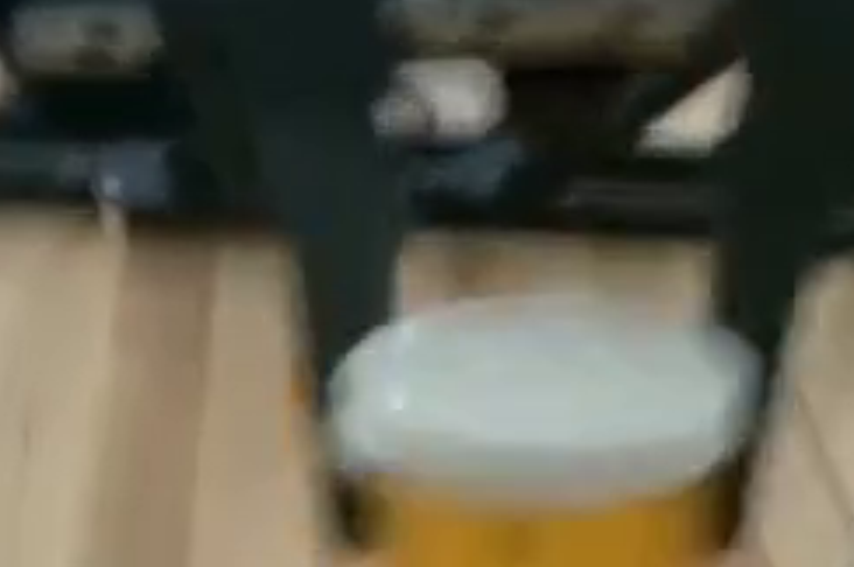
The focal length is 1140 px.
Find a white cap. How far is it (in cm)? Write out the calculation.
Pixel: (516, 400)
Endpoints: (334, 400), (747, 400)
Apparent span = 747 − 334 = 413 px
Real span ≈ 4.2 cm
Depth = focal length × real span ÷ apparent span = 1140 × 4.2 ÷ 413 = 11.6 cm
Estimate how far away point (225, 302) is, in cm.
51.3
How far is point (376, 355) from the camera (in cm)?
12.2
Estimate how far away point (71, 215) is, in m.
0.545
